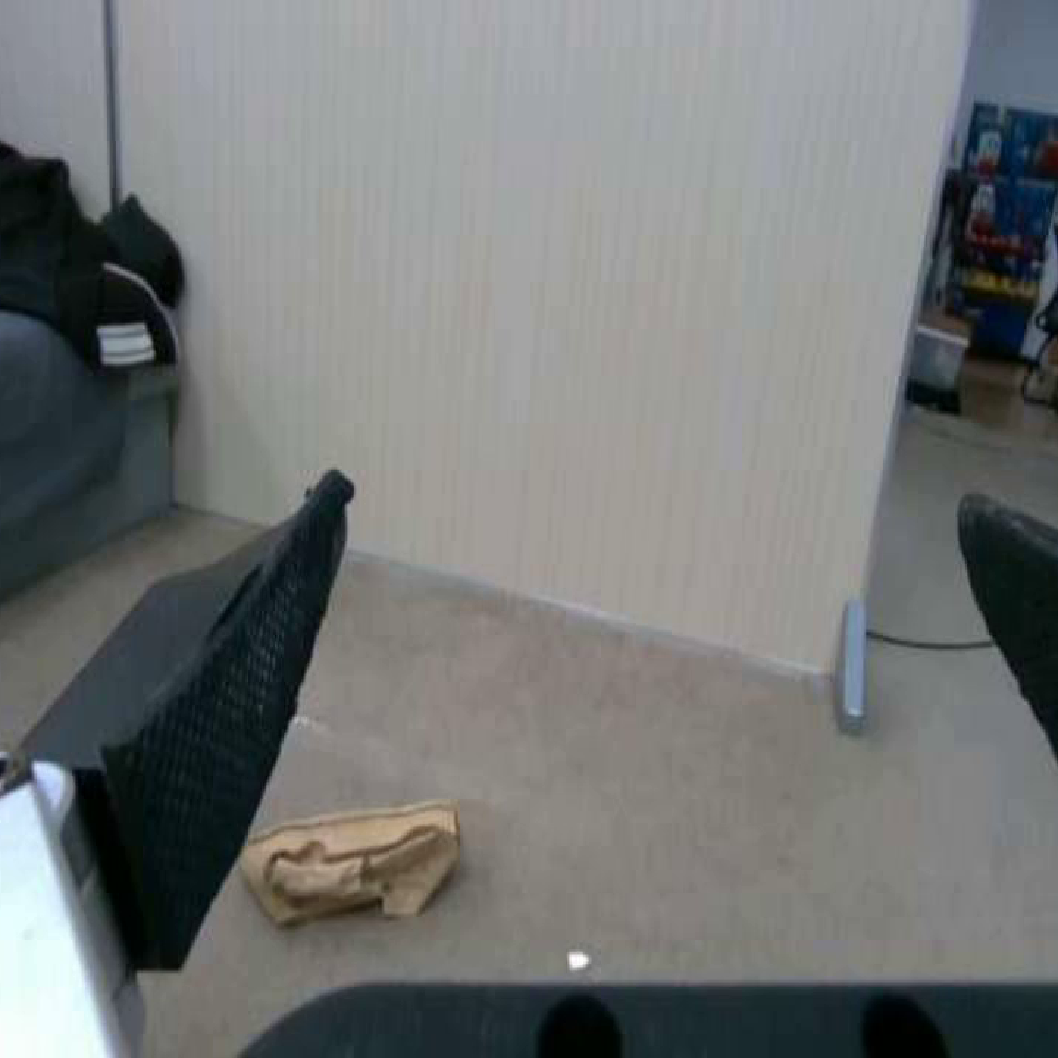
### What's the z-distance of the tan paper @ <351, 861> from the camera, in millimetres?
636 millimetres from the camera.

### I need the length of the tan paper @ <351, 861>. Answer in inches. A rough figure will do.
About 7 inches.

